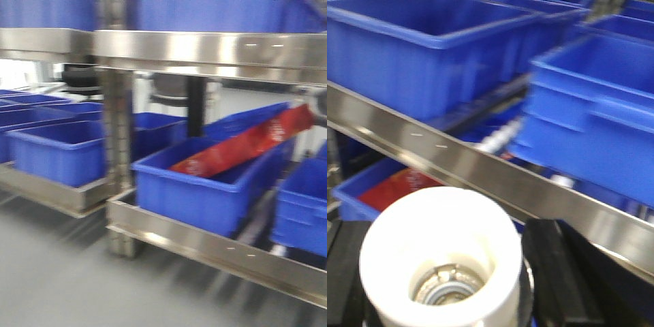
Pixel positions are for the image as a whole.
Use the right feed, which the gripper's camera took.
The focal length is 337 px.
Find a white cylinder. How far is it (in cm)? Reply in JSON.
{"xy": [441, 238], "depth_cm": 11.5}
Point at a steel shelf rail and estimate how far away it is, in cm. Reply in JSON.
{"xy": [468, 167], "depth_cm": 60.0}
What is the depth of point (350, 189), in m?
1.085
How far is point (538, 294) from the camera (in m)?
0.094
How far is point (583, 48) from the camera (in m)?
0.735
